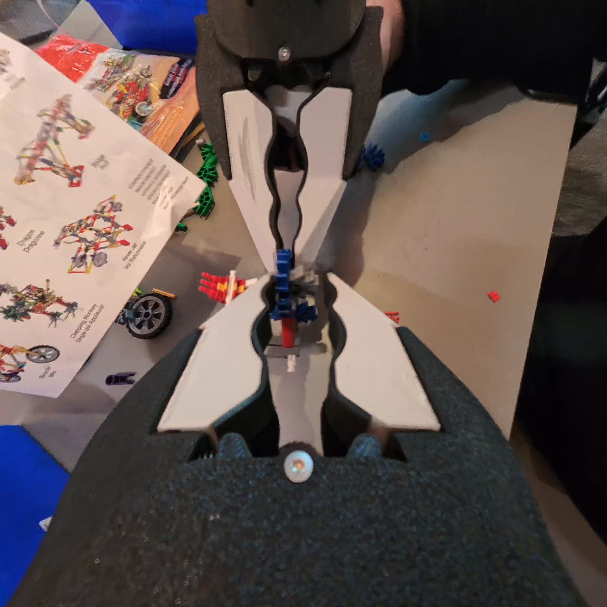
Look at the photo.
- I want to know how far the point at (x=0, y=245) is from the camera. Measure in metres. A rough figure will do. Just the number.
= 0.14
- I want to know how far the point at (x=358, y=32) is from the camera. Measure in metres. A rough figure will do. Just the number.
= 0.12
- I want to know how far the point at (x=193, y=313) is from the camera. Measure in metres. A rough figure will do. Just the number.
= 0.25
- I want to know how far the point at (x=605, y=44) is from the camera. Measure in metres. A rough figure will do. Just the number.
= 0.22
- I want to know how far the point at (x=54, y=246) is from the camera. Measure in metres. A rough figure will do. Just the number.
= 0.15
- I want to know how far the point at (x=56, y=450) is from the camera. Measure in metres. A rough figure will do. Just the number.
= 0.23
